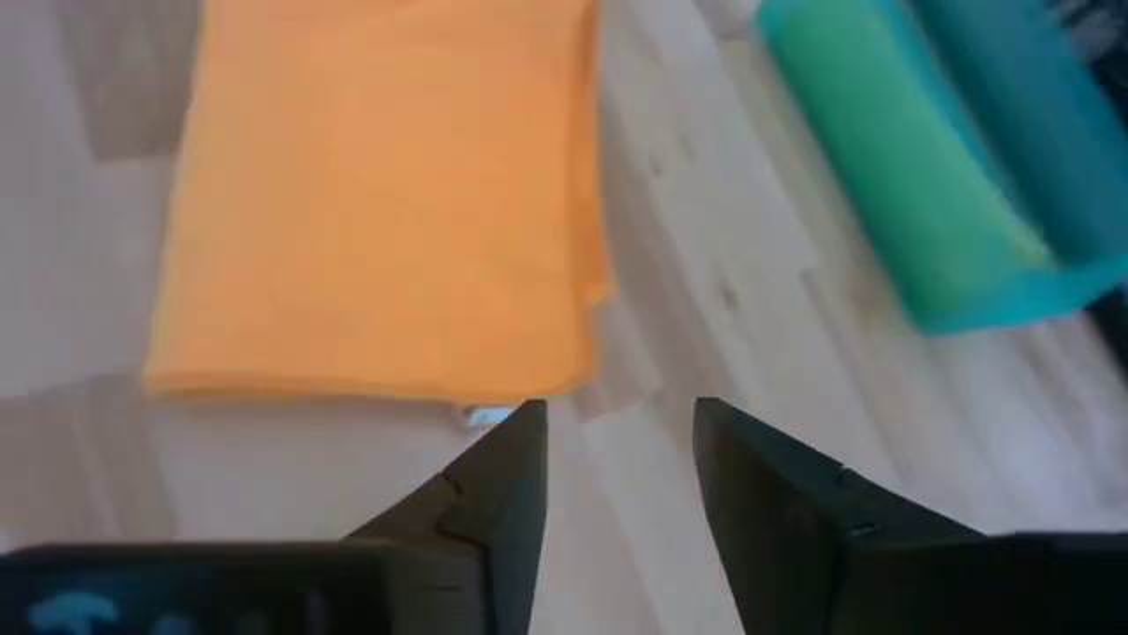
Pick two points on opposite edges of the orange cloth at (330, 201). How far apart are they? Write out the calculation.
Physical size ≈ 17.0 cm
Endpoints: (171, 201), (600, 201)
Apparent size = 600 - 171 = 429 px
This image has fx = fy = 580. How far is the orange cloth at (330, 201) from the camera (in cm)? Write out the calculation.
Distance = focal length × physical size / apparent size = 580 × 17.0 / 429 = 23.0 cm
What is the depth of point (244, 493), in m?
0.182
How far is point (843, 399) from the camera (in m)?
0.292
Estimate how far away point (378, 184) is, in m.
0.229
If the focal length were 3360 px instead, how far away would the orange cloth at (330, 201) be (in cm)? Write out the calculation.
Distance = focal length × physical size / apparent size = 3360 × 17.0 / 429 = 133.1 cm
